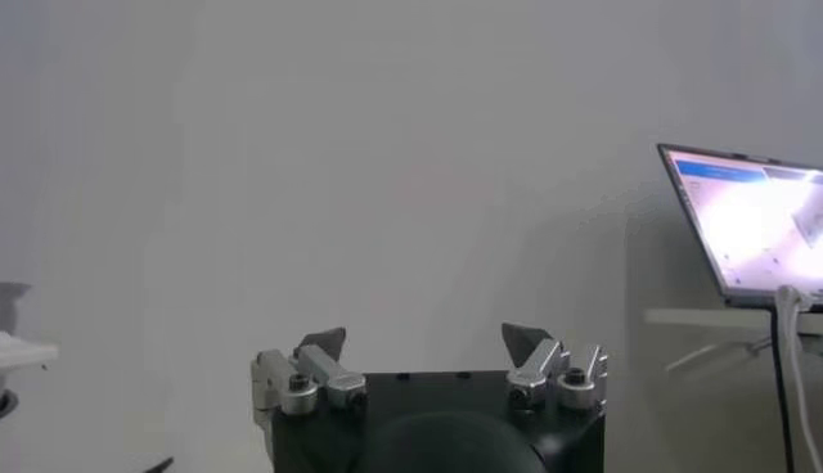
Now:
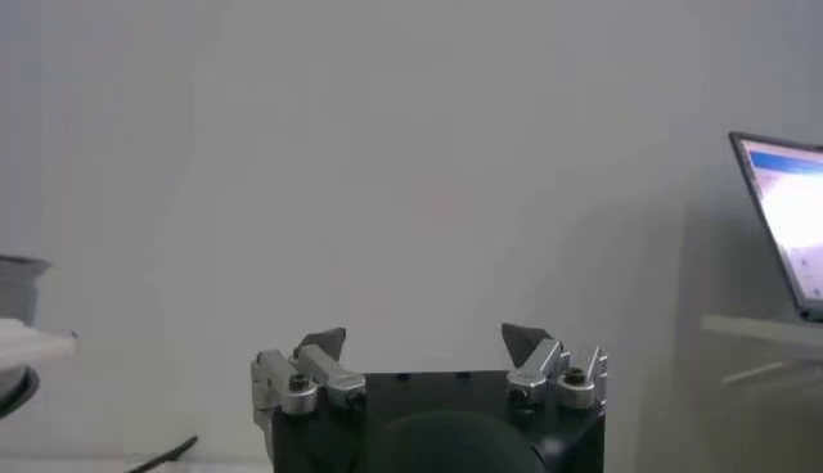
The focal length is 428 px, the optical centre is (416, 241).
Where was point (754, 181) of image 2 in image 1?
[681, 186]
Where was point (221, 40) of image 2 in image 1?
[186, 74]
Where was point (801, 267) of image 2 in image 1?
[724, 261]
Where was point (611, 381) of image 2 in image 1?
hidden
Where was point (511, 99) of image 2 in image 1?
[461, 121]
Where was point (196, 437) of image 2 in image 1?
[171, 459]
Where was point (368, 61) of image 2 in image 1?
[327, 89]
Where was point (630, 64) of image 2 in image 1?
[567, 86]
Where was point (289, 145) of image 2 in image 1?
[255, 170]
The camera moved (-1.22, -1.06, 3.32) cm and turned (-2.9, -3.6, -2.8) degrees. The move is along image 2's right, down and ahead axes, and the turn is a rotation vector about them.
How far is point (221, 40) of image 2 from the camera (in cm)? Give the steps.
In image 1: (186, 74)
Lens distortion: small
Without the rotation = (186, 74) rotated by (2.9, 3.6, 2.8) degrees = (224, 44)
Disparity in y = 44 − 40 = 4 px, too small to triangulate
Depth by eye ≈ 46.0 cm
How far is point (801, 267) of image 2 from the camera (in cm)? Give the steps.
In image 1: (724, 261)
Lens distortion: small
Without the rotation = (724, 261) rotated by (2.9, 3.6, 2.8) degrees = (765, 256)
Disparity in x = 765 − 801 = -36 px
Pixels from centre = 765 − 416 = 349 px
Depth = (focal length × move right − pixels from centre × move ahead) / disparity = (428 × (-1.22) − 349 × 3.32) / (-36) = (-522.16 − 1158.68) / (-36) = -1680.84 / (-36) = 46.7 cm
